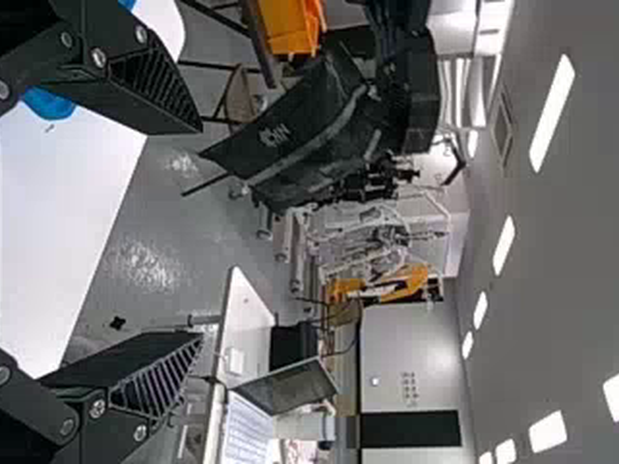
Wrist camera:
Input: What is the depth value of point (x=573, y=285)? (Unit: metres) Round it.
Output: 3.5 m
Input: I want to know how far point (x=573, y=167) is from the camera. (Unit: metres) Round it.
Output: 3.4 m
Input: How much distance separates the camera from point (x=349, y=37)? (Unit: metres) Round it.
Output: 5.2 m
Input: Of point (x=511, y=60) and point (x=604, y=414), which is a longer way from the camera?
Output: Point (x=511, y=60)
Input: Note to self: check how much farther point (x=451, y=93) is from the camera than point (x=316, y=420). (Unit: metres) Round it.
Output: 3.9 m
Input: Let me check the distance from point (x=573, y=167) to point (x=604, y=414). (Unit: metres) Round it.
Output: 2.0 m
